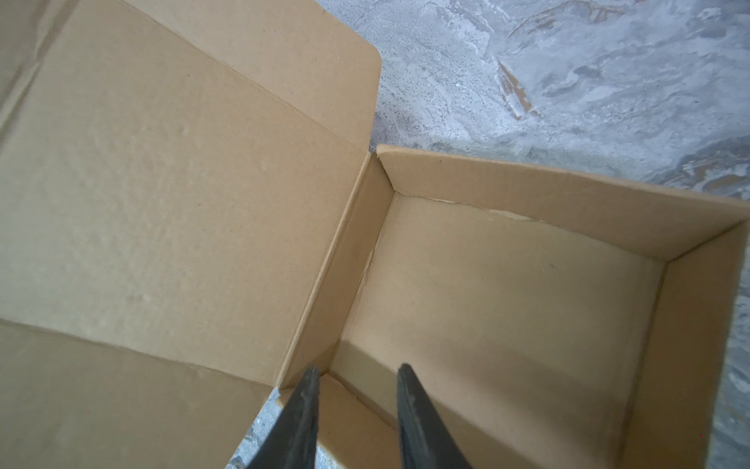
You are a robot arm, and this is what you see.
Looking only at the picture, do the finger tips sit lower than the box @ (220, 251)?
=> Yes.
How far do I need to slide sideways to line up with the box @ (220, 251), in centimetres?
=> 6.4 centimetres left, more or less.
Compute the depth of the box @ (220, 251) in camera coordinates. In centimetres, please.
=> I'd estimate 12.6 centimetres.
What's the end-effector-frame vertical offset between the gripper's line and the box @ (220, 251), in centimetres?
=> Moving 2.2 centimetres up aligns it.
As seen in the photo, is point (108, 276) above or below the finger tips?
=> Point (108, 276) appears above the finger tips in the photo.
